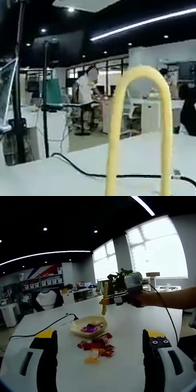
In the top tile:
Q1. distance camera pixel [120, 57]
[inches] A rough figure will do.
A1. 240

Q2. Could you tell me how far apart pixel [17, 32] and pixel [117, 68] really are? [inches] A rough figure will do.
A2. 209

Q3. So which is further, pixel [70, 188] or pixel [127, 106]?
A3. pixel [127, 106]

Q4. What distance is there between pixel [127, 106] and pixel [70, 188]? [inches] A rough figure will do.
A4. 134

Q5. farther from camera: pixel [117, 68] than pixel [97, 179]?
A5. Yes.

Q6. Estimate the camera's range to pixel [177, 161]. [inches] A rough figure will do.
A6. 24

Q7. What's the camera depth reading for pixel [17, 32]? [inches] A rough figure will do.
A7. 32

